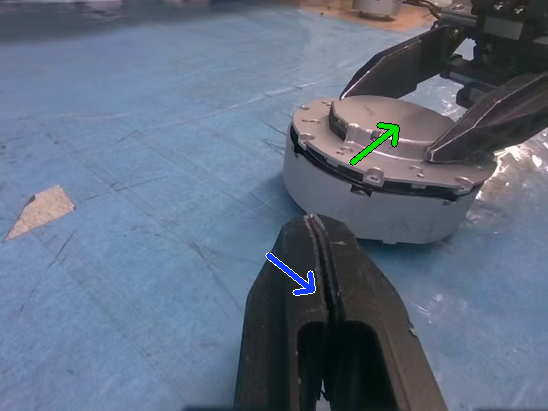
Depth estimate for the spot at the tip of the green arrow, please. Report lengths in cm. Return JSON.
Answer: {"answer_cm": 14.5}
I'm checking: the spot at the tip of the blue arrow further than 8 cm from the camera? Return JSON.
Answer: {"answer": false}
